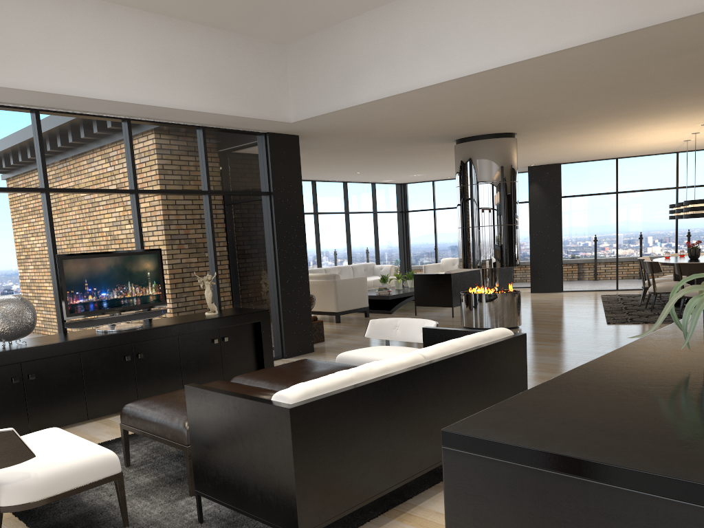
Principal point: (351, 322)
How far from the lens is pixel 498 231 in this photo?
8499mm

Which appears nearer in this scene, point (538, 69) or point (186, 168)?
point (538, 69)

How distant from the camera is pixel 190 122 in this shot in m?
6.34

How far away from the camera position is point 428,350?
131 inches

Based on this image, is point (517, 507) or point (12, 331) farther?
point (12, 331)

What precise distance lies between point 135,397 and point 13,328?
1.19m

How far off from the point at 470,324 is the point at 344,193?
20.2ft

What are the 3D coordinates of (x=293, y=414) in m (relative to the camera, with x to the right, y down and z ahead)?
(-0.24, 0.38, 2.51)

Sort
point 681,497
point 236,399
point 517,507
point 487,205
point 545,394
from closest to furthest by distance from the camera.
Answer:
point 681,497 → point 517,507 → point 545,394 → point 236,399 → point 487,205

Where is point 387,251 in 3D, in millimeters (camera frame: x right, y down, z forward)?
(882, -1749, 15124)

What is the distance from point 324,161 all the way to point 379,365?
7780mm

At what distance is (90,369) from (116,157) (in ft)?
7.15

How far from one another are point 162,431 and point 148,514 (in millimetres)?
514

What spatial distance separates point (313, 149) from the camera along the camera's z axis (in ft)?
28.7

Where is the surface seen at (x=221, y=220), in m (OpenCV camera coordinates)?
(-1.48, -1.16, 6.89)

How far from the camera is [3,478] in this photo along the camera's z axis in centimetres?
284

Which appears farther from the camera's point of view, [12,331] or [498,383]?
[12,331]

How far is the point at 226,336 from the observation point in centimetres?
617

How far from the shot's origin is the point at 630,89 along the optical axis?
6.10 m

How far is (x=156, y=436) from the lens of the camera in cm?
367

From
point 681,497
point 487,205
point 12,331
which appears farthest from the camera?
point 487,205

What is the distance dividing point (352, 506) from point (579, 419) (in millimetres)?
1865

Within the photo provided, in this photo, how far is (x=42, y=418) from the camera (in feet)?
16.1
